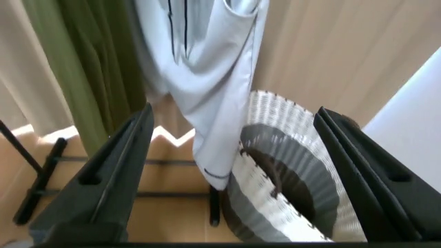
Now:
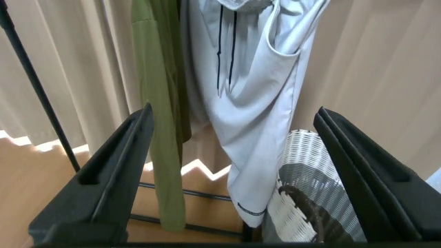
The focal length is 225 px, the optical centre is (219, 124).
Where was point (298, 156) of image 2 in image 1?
[257, 117]
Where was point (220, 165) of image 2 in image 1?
[183, 130]
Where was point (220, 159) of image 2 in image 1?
[183, 124]
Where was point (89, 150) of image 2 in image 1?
[34, 130]
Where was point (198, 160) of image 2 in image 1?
[160, 127]
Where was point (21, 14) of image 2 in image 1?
out of view
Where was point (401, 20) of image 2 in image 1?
out of view
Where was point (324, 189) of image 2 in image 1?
[282, 144]
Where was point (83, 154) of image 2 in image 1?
[28, 136]
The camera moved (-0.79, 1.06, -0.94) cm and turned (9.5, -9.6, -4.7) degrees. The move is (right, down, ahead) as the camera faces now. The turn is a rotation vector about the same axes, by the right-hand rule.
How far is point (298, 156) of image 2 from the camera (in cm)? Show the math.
In image 1: (257, 117)
Lens distortion: small
With the camera's turn undone = (257, 117) rotated by (-9.5, 9.6, 4.7) degrees = (297, 160)
Shift in y = 160 − 156 = 4 px, too small to triangulate
Estimated depth ≈ 84.2 cm
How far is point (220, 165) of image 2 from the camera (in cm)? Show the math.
In image 1: (183, 130)
Lens distortion: small
With the camera's turn undone = (183, 130) rotated by (-9.5, 9.6, 4.7) degrees = (219, 166)
Shift in x = 219 − 220 = -1 px, too small to triangulate
Estimated depth ≈ 112.8 cm
